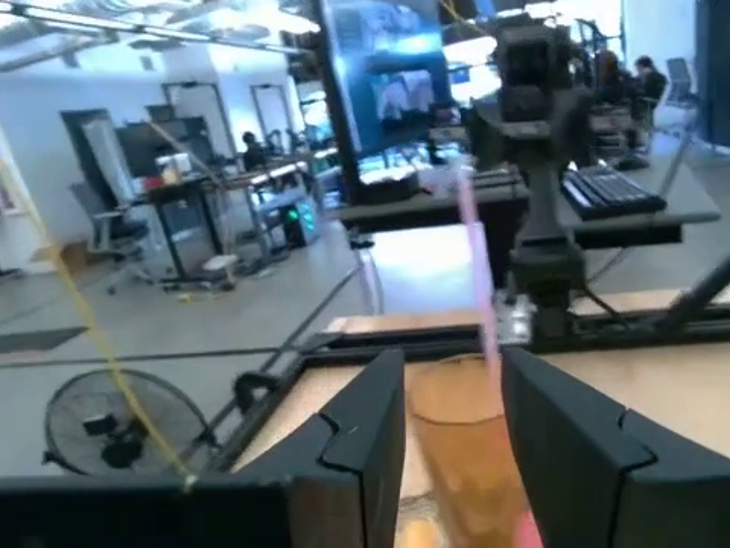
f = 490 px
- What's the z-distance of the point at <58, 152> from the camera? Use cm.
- about 542.3 cm
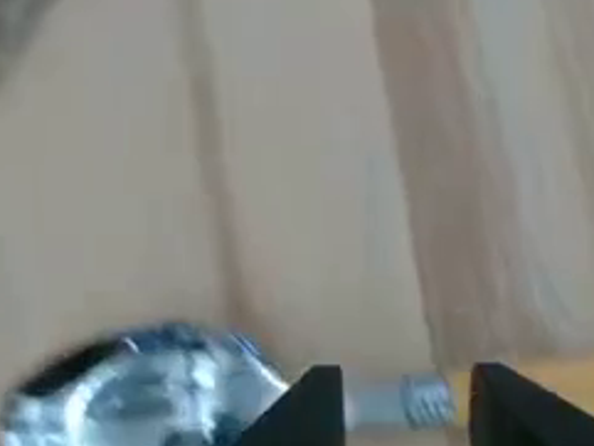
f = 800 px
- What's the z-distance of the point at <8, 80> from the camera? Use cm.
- about 19.3 cm
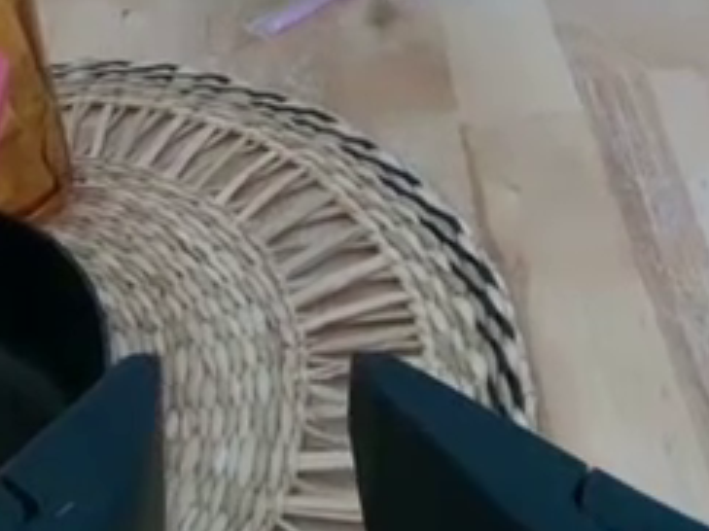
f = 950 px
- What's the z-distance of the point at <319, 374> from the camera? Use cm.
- about 30.2 cm
